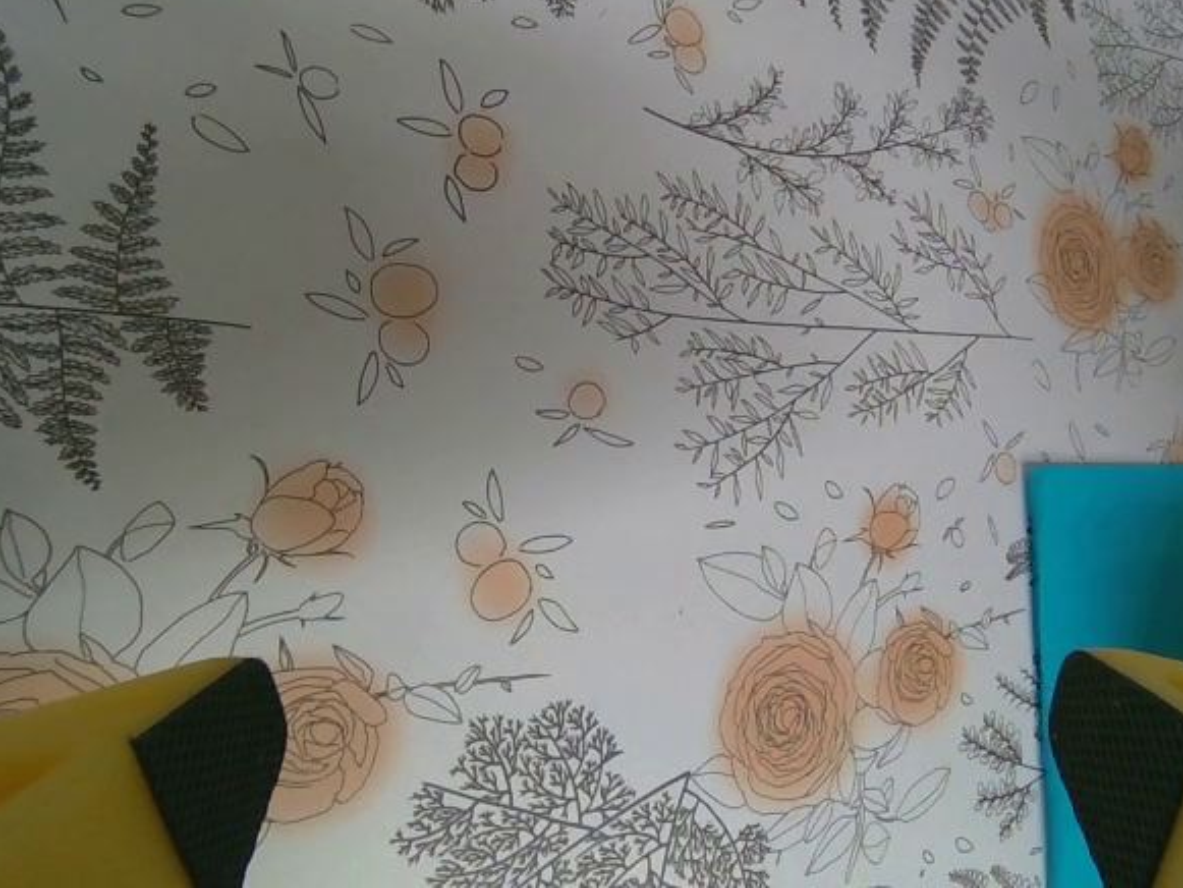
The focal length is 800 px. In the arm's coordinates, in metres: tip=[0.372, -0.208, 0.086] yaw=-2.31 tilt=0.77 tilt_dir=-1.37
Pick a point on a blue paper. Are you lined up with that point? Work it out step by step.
Blue paper: pixel (1163, 561)
Where the gripper would land if lowered straight down: (485, 625)
Error right in the image: about 0.226 m
Error up in the image: about 0.003 m
Image right, in the arm's axes = (cos(yaw), sin(yaw)) = (cos(-2.31), sin(-2.31)) = (-0.674, -0.739)
Image up, in the arm's axes = (-sin(yaw), cos(yaw)) = (0.739, -0.674)
Move = error right * image right + error up * image up = 0.226 * (-0.674, -0.739) + 0.003 * (0.739, -0.674) = (-0.150, -0.169) m
New position = tip + move = (0.372, -0.208) + (-0.150, -0.169) = (0.222, -0.377) m
Length of the move = sqrt((-0.150)^2 + (-0.169)^2) = 0.226 m
Lined up (within 0.02 m)? 0.226 >= 0.02, so no
